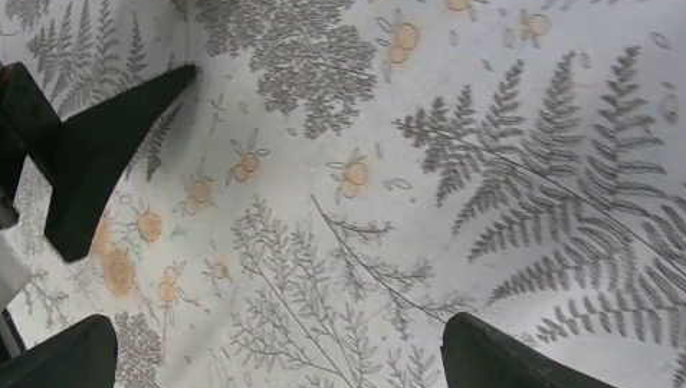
### How far from the camera would you say pixel x=143, y=293 is? I need it in inches.
It's 13.6 inches away.

### Any idea how far pixel x=675, y=153 is from pixel x=219, y=124? I need it in inches.
It's about 7.9 inches.

### Please give distance of pixel x=394, y=196 from pixel x=351, y=128. I need it in inches.
It's about 1.4 inches.

### Which is the more faraway one, pixel x=351, y=128 or pixel x=138, y=288?
Pixel x=138, y=288 is the farther one.

### How far does the camera sit from pixel x=394, y=196? I need it in inches.
It's roughly 10.5 inches from the lens.

### Pixel x=219, y=124: less than 6 inches from camera? Yes or no?
no

### what is distance of pixel x=675, y=153 to the camera
I need it in inches.
Looks like 8.5 inches.

### Length of the straight line joining pixel x=143, y=293 and pixel x=138, y=288? I need it in inches.
It comes to 0.2 inches.

